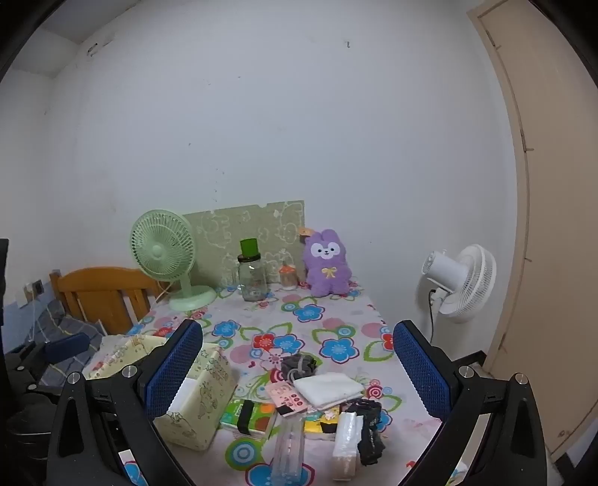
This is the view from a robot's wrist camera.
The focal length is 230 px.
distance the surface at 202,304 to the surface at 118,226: 54.0 cm
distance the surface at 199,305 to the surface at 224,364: 40.6 cm
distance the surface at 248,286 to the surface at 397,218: 57.1 cm
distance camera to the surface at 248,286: 68.6 cm
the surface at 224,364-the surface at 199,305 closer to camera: the surface at 224,364
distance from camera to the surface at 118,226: 75.9 cm
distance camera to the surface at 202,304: 68.8 cm
